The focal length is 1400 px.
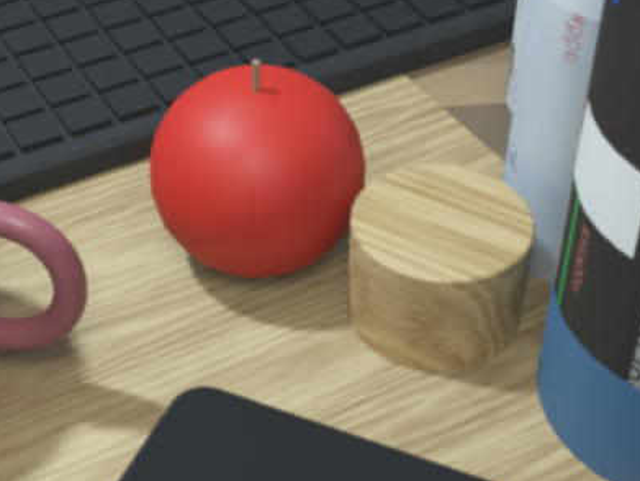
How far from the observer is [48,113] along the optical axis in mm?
502

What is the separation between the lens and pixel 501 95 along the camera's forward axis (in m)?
0.544

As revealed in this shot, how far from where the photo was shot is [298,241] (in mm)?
429

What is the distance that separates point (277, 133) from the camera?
0.420m

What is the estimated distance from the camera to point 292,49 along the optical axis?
0.537m
